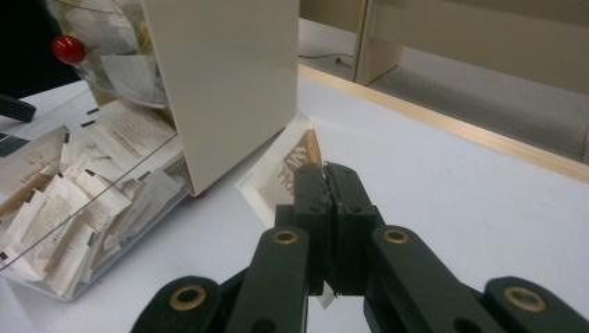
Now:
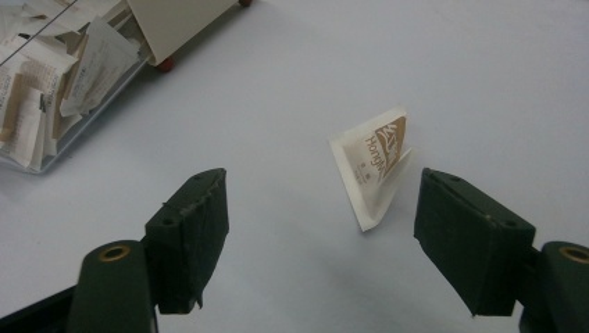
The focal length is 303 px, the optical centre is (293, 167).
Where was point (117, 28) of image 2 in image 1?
[169, 172]
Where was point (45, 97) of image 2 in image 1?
[95, 235]
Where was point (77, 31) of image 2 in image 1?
[136, 179]
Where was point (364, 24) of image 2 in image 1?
[383, 172]
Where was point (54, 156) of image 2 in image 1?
[87, 283]
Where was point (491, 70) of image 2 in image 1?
[496, 244]
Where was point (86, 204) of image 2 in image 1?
out of view
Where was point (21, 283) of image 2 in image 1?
out of view
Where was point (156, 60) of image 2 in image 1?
[195, 192]
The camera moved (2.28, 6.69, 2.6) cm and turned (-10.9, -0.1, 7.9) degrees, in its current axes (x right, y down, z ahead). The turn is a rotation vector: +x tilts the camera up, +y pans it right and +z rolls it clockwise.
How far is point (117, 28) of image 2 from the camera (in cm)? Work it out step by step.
In image 1: (169, 172)
Lens distortion: small
With the camera's turn undone = (169, 172) rotated by (10.9, 0.1, -7.9) degrees = (166, 131)
Shift in y = 131 - 28 = 103 px
Pixels from centre = 131 - 167 = -36 px
Depth = (focal length · move down - pixels from centre · move ahead) / shift = (303 · 6.69 - (-36) · 2.6) / 103 = (2027.07 - (-93.6)) / 103 = 2120.67 / 103 = 20.6 cm
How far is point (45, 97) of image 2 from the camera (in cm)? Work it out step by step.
In image 1: (95, 235)
Lens distortion: small
With the camera's turn undone = (95, 235) rotated by (10.9, 0.1, -7.9) degrees = (109, 202)
Shift in y = 202 - 97 = 105 px
Pixels from centre = 202 - 167 = 35 px
Depth = (focal length · move down - pixels from centre · move ahead) / shift = (303 · 6.69 - 35 · 2.6) / 105 = (2027.07 - 91) / 105 = 1936.07 / 105 = 18.4 cm
